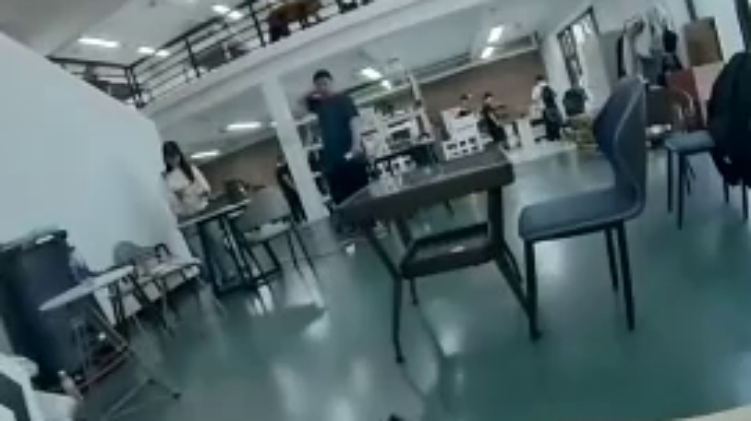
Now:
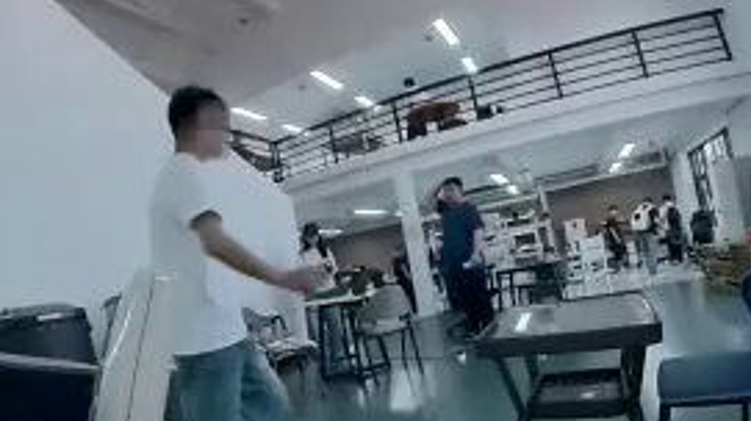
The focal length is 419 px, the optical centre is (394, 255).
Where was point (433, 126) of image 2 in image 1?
[296, 25]
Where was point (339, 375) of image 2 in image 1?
[232, 289]
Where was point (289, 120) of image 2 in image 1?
[143, 42]
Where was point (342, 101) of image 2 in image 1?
[197, 12]
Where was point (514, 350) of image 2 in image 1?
[379, 213]
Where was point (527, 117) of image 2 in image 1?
[392, 6]
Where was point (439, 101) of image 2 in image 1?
out of view
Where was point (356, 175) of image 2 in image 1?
[221, 88]
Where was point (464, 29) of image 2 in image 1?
out of view
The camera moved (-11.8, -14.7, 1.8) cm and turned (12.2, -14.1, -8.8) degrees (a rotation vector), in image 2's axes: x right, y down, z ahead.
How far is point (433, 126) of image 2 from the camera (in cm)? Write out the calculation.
Same point in image 1: (296, 25)
Lens distortion: too large to triangulate
Depth ≈ 633.2 cm
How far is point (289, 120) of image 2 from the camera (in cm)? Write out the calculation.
Same point in image 1: (143, 42)
Lens distortion: too large to triangulate
Depth ≈ 764.6 cm
